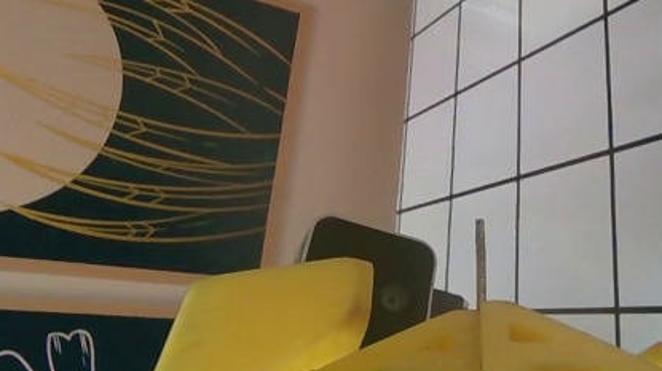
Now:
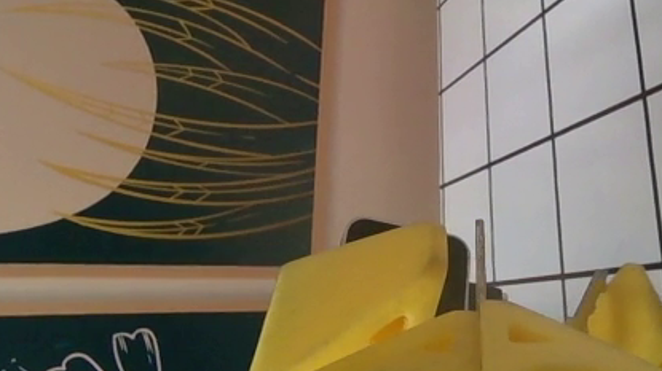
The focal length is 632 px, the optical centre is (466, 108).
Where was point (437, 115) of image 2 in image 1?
[401, 142]
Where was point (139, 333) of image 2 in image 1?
[76, 334]
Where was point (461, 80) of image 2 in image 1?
[429, 111]
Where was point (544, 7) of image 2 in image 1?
[521, 54]
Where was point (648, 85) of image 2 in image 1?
[616, 142]
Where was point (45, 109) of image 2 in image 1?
[3, 94]
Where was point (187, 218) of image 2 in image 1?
[139, 220]
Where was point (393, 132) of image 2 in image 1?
[353, 153]
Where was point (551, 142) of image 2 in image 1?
[516, 183]
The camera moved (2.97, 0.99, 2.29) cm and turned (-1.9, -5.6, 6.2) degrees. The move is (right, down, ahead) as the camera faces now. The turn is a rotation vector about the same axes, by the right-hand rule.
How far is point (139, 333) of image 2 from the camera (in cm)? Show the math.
In image 1: (76, 334)
Lens distortion: small
Without the rotation = (76, 334) rotated by (1.9, 5.6, -6.2) degrees = (184, 335)
Disparity in x = 184 - 139 = 45 px
Pixels from centre = 184 - 466 = -282 px
Depth = (focal length × move right - pixels from centre × move ahead) / disparity = (632 × 2.97 - (-282) × 2.29) / 45 = (1877.04 - (-645.78)) / 45 = 2522.82 / 45 = 56.1 cm
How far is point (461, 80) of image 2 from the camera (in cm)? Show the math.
In image 1: (429, 111)
Lens distortion: small
Without the rotation = (429, 111) rotated by (1.9, 5.6, -6.2) degrees = (490, 91)
Disparity in x = 490 - 461 = 29 px
Pixels from centre = 490 - 466 = 24 px
Depth = (focal length × move right - pixels from centre × move ahead) / disparity = (632 × 2.97 - 24 × 2.29) / 29 = (1877.04 - 54.96) / 29 = 1822.08 / 29 = 62.8 cm
